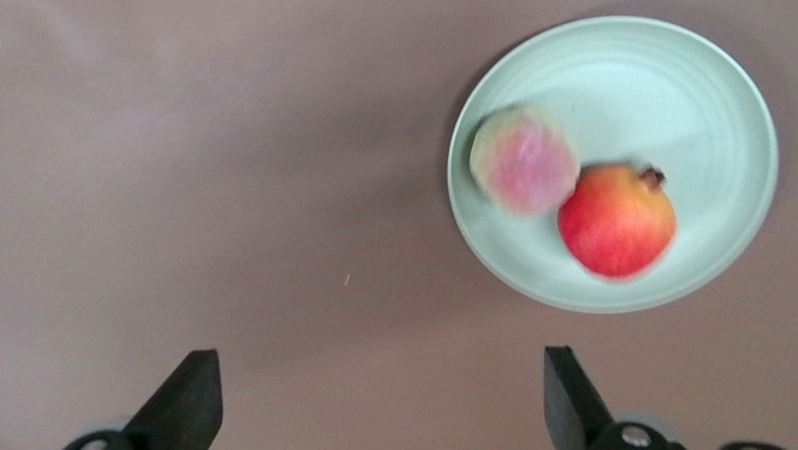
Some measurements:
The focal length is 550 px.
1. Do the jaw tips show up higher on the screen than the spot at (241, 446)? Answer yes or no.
Yes.
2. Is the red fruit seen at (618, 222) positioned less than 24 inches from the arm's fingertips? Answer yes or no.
Yes
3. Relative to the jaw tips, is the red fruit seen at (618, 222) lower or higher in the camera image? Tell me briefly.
In the camera image, the red fruit seen at (618, 222) appears higher than the jaw tips.
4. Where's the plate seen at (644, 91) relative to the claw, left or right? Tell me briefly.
Going by the photo, right.
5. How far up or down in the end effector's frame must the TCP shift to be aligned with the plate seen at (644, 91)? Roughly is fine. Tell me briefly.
You'd move 3 inches up.
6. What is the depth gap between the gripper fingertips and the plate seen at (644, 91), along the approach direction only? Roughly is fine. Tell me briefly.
10 inches forward.
